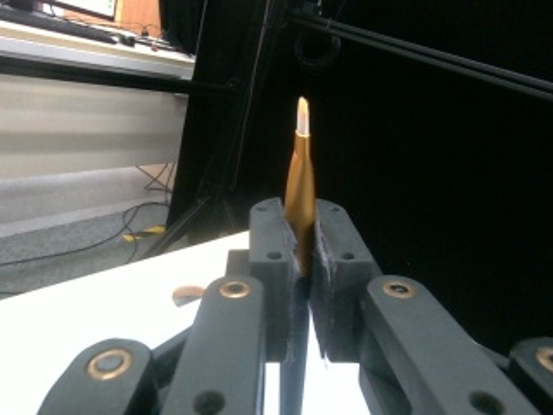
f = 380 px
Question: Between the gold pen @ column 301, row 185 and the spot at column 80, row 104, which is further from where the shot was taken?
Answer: I'd go with the spot at column 80, row 104.

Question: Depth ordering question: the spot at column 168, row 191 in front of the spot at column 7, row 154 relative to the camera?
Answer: No

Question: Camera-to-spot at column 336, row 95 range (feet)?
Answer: Approximately 4.2 ft.

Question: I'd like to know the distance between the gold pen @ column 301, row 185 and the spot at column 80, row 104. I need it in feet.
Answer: I get 5.0 ft.

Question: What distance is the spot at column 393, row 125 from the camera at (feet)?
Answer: Around 3.9 ft.

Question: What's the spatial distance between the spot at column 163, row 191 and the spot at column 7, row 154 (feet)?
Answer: Roughly 3.1 ft.

